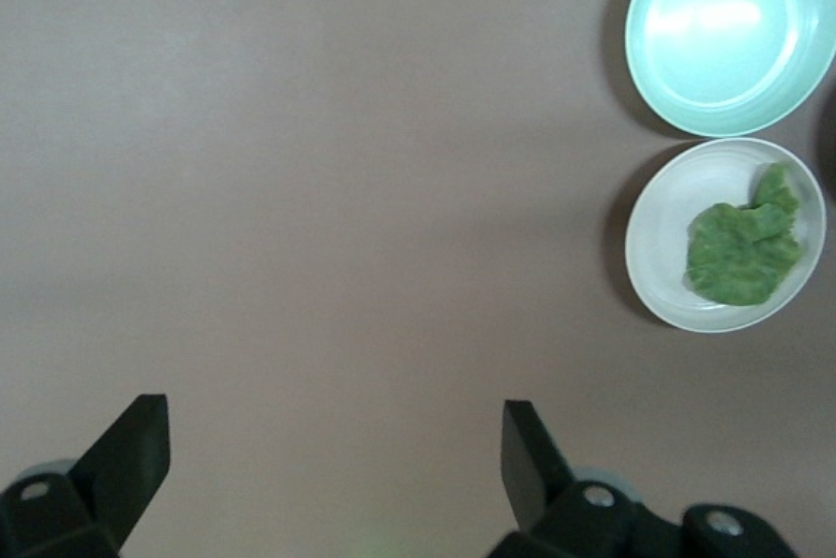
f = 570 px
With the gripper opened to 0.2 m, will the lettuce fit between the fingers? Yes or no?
Yes
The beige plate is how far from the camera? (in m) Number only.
0.577
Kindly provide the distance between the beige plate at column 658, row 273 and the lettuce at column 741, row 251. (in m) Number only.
0.083
